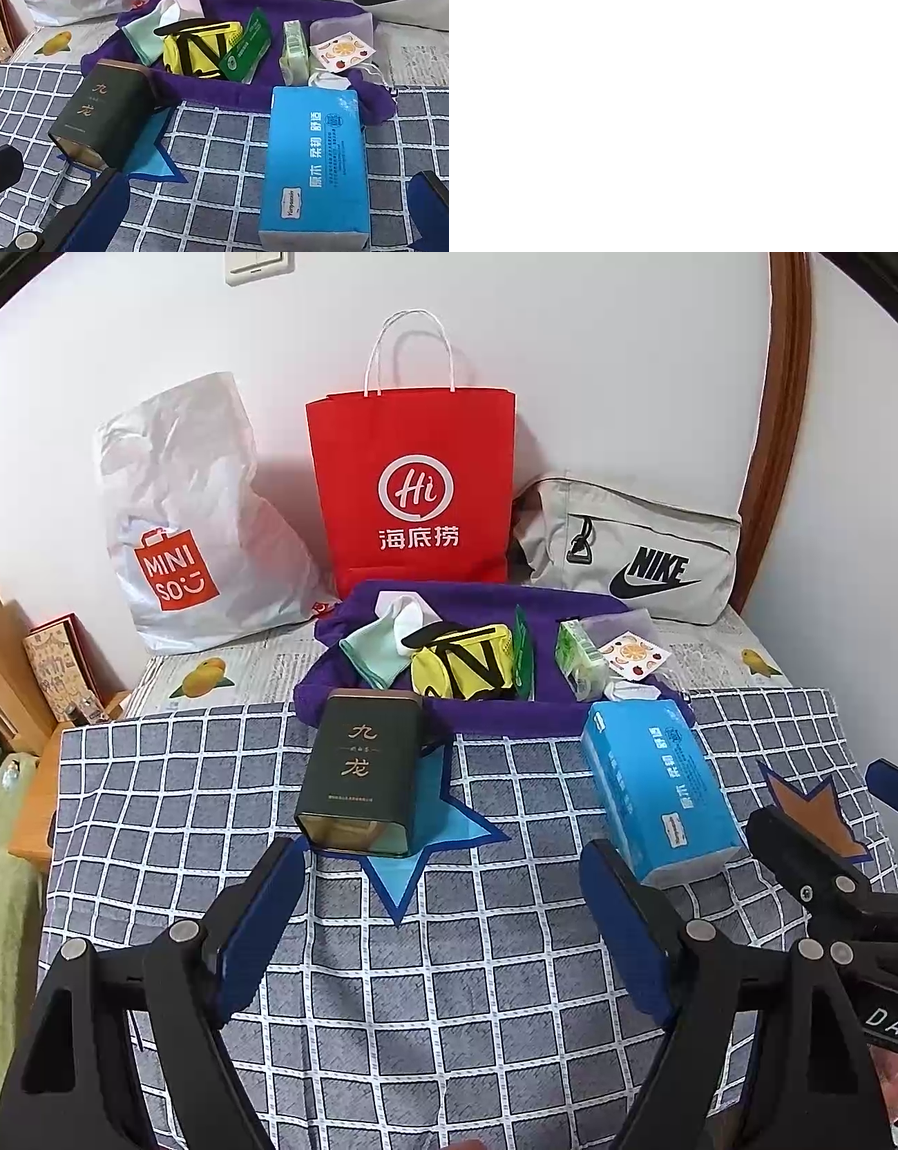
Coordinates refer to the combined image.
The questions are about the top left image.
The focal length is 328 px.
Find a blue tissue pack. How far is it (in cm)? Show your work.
Location: (316, 168)
Edge pixels: (264, 169), (367, 169)
Span in the image = 367 − 264 = 103 px
Actual span ≈ 8.7 cm
Depth = focal length × actual span ÷ span in the image = 328 × 8.7 ÷ 103 = 27.7 cm
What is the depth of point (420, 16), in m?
0.49
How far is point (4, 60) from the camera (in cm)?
69.3
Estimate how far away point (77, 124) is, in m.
0.30
